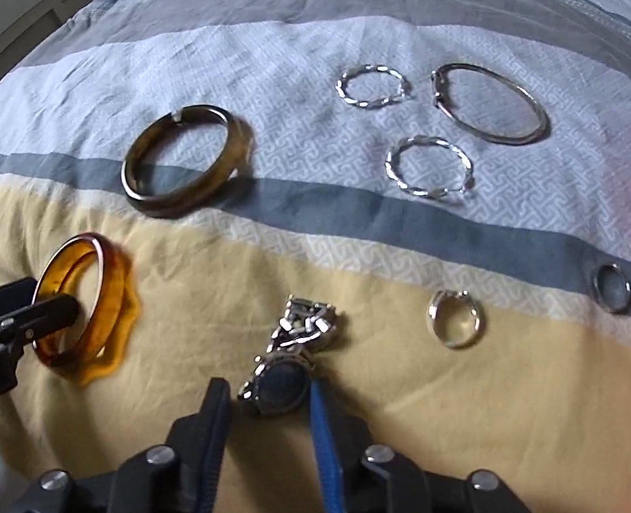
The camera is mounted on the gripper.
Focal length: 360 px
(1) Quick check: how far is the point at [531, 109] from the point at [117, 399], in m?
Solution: 0.252 metres
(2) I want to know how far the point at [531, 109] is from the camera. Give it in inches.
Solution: 6.4 inches
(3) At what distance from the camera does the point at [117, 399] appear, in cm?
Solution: 12.0 centimetres
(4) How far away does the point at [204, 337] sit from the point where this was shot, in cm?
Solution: 12.9 centimetres
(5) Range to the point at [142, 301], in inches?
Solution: 5.6 inches
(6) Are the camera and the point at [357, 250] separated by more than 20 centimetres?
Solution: no
